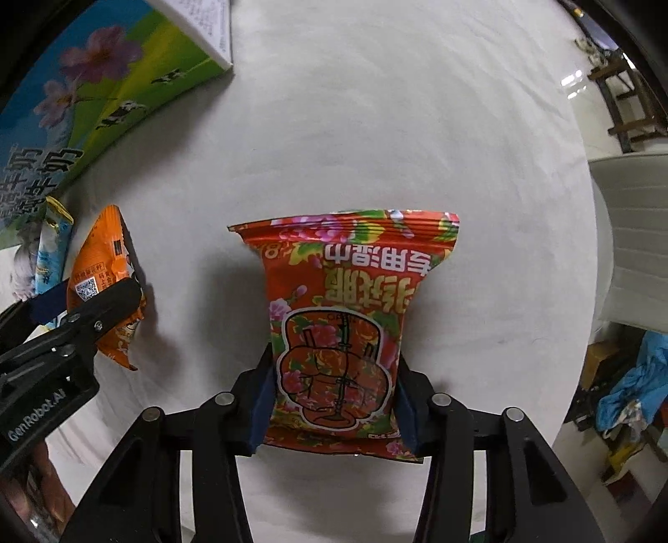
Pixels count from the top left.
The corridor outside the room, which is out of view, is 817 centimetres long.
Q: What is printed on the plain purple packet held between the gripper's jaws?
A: The packet is red and floral, not plain purple.
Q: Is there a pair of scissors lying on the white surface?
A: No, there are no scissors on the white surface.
Q: How far are the white cloth-covered table at (397, 125) and the red flowered wet-wipe pack at (342, 318) from each other?
A: 3.0 in
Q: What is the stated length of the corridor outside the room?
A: The corridor is stated to be 817 centimetres long.
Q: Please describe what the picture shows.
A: A black gripper holds a red floral packet above a white cloth-like surface, with a smaller orange packet, a blue packet and a colourful printed package to the left.
Q: How far away does the surface at (273, 144) sit from the point where this was shot?
A: 3.6 in
Q: Looking at this photo, what's the depth of the surface at (432, 131)?
A: 3.4 in
Q: Is the surface at (467, 223) at less than 8 in from the camera?
A: yes
